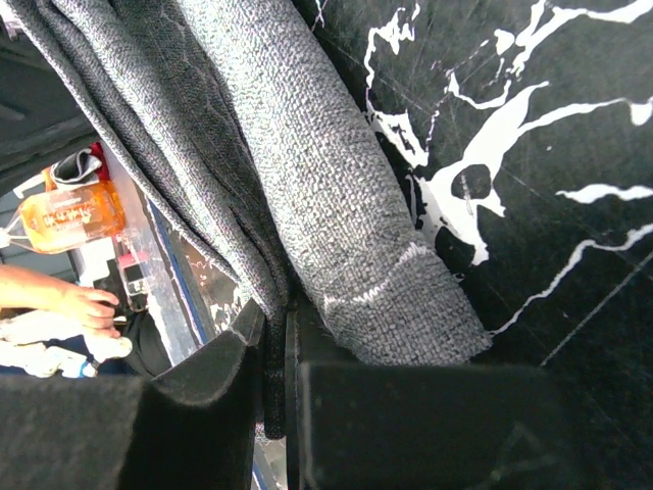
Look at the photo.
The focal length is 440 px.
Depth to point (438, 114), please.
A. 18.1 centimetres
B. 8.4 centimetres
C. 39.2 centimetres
B
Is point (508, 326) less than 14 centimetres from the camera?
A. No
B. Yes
B
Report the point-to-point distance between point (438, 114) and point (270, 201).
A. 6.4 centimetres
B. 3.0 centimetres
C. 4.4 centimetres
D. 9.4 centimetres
C
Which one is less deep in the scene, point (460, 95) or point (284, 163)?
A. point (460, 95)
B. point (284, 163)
A
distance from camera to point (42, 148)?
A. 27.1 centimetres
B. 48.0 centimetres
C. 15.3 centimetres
C
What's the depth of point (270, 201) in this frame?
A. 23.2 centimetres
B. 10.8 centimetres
B
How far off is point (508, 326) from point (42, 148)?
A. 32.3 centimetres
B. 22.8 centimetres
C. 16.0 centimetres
C
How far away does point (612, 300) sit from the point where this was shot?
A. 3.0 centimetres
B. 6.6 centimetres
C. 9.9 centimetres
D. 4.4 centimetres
B
